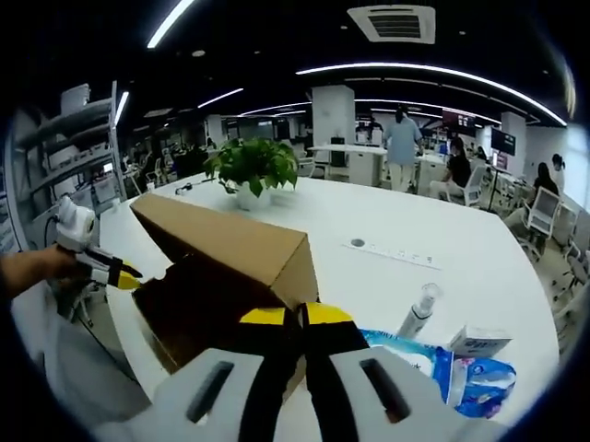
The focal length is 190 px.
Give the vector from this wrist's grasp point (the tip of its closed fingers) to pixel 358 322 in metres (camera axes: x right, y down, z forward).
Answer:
(0.097, 0.129, 0.164)

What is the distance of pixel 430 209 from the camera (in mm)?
703

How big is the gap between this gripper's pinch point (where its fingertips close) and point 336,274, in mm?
305

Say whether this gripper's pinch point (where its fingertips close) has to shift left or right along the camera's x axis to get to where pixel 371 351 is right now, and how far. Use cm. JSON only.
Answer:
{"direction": "right", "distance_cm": 1.7}

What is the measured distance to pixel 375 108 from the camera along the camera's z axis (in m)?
5.21

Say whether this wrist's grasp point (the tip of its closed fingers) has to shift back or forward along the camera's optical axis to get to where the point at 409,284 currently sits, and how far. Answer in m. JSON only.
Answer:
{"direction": "forward", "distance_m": 0.226}

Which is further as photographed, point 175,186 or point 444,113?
point 444,113

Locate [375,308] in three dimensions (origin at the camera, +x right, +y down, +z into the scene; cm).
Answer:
(14.9, 17.0, 31.5)

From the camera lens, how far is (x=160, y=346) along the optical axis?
0.23 meters

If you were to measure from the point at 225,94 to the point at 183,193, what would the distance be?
16.786ft

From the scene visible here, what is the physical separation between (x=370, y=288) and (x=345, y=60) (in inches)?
168.67

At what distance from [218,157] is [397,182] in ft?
8.41

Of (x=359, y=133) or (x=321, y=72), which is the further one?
(x=359, y=133)

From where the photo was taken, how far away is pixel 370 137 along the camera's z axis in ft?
16.23

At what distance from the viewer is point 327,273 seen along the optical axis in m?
0.42

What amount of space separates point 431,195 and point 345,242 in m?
2.56

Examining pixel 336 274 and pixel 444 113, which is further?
pixel 444 113

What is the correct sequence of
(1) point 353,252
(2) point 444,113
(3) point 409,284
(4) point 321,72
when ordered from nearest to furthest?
(3) point 409,284 → (1) point 353,252 → (2) point 444,113 → (4) point 321,72

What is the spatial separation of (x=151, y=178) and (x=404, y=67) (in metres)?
6.78

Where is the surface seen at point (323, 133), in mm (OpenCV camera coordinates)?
(814, -2556, 5480)

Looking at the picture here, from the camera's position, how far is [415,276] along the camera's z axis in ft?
1.23

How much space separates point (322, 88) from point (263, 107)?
195.6 centimetres

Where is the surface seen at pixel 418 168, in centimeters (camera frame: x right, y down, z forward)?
(184.8, -74.8, 247.1)

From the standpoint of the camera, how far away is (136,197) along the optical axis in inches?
46.77

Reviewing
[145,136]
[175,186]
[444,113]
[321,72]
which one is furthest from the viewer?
[145,136]

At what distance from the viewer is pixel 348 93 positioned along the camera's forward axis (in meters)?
4.85

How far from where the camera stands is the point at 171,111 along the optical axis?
15.164 feet
